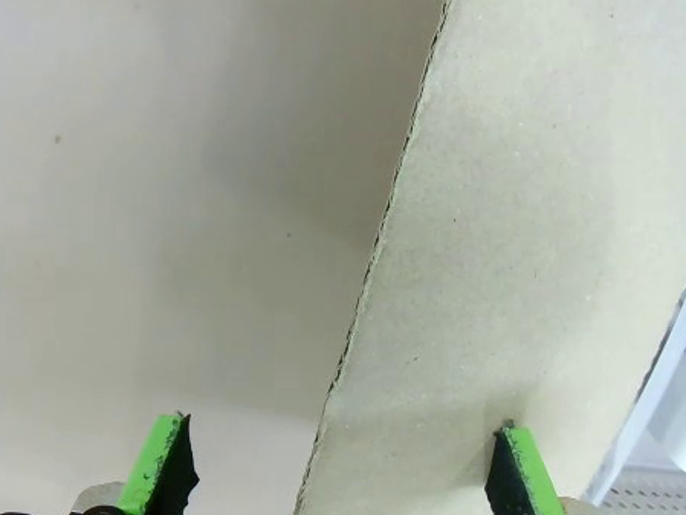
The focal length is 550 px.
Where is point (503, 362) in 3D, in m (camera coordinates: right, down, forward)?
(0.041, 0.026, 0.135)

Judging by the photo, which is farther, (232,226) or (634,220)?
(232,226)

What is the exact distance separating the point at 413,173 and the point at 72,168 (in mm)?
191

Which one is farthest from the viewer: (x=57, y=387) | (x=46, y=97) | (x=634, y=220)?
(x=57, y=387)

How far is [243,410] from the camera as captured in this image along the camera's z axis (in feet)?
0.924

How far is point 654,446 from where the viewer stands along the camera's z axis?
0.306 metres

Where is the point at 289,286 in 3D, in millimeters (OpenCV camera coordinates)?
(-25, 14, 263)

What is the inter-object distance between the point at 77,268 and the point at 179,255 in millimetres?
54

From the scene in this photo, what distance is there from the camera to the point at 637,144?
5.08 inches

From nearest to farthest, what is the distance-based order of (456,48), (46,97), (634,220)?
(456,48) → (634,220) → (46,97)

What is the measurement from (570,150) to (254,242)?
0.540ft

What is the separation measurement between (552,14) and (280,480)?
0.893ft

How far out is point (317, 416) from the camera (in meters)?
0.286

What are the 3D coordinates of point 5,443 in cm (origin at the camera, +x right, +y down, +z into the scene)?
(-20.5, 11.2, 28.0)

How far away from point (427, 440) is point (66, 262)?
0.664ft

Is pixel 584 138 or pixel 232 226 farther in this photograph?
pixel 232 226

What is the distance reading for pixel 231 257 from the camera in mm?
257

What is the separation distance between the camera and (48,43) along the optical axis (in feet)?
0.723

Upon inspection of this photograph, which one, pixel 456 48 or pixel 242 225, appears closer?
pixel 456 48

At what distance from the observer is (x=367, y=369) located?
123 millimetres

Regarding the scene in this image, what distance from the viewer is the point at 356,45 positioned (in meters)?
0.234

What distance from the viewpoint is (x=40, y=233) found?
0.807 ft

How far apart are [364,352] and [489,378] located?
0.119 feet
